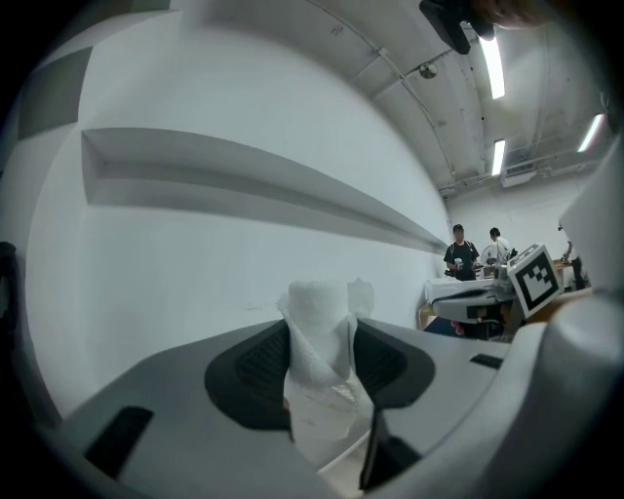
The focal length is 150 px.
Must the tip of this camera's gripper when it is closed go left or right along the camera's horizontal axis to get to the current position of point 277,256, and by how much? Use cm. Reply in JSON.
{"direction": "left", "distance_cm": 13.0}

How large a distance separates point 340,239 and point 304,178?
322 millimetres

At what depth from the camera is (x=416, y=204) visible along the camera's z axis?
1.100 m

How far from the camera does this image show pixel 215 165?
367 mm

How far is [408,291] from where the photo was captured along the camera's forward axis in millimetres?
1073

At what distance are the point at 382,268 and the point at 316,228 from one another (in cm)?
53.6

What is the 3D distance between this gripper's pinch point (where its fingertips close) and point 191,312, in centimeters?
41.8

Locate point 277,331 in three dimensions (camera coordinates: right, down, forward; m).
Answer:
(-0.021, 0.048, 0.078)

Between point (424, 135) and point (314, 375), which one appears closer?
point (314, 375)

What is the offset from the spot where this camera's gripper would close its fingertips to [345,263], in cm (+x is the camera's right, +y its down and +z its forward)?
(14.4, 1.3, 56.8)

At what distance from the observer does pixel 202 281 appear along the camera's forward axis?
35.0 centimetres

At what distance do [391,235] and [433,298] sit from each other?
72.8 centimetres

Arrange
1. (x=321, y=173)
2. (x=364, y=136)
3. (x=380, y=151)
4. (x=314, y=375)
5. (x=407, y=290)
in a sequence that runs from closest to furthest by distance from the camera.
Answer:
(x=314, y=375) < (x=321, y=173) < (x=364, y=136) < (x=380, y=151) < (x=407, y=290)

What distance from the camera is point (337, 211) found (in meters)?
0.700

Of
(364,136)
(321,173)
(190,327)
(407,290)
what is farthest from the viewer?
(407,290)

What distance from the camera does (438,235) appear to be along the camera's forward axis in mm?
1555

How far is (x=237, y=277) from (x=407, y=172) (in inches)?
60.84

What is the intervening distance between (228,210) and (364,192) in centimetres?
52.6

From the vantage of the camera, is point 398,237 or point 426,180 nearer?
point 398,237

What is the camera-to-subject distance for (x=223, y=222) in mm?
406

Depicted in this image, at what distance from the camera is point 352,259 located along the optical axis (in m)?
0.712

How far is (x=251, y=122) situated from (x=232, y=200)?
24.3 cm

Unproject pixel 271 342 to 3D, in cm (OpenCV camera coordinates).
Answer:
(-2.3, 5.1, 7.1)

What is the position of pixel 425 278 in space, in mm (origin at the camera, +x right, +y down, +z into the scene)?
(1275, 327, 1421)

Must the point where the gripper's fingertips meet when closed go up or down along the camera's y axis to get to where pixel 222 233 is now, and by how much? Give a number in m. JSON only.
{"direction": "up", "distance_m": 0.102}

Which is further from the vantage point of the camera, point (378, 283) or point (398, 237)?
point (398, 237)

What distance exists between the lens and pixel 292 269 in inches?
20.48
